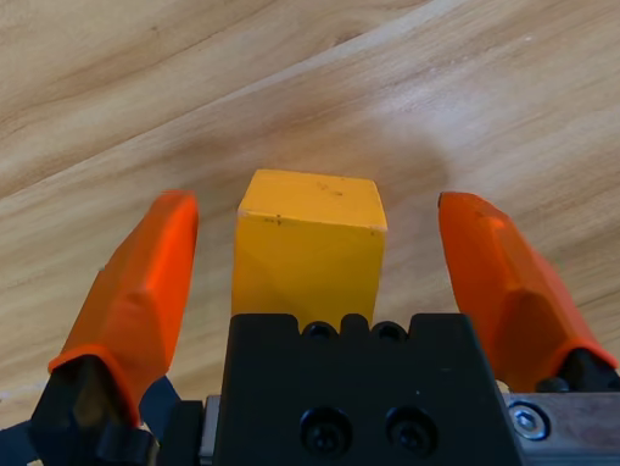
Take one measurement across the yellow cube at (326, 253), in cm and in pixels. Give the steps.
Actual size ~ 4.0 cm
Opposite edges: (233, 244), (382, 259)
Apparent size = sqrt((382 - 233)**2 + (259 - 244)**2) = 150 px
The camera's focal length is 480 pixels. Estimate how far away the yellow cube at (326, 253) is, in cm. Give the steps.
Distance = focal length * actual size / apparent size = 480 * 4.0 / 150 = 12.8 cm
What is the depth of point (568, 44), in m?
0.146
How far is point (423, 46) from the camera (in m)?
0.149
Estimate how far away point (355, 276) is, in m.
0.130
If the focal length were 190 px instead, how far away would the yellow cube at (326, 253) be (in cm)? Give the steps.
Distance = focal length * actual size / apparent size = 190 * 4.0 / 150 = 5.1 cm
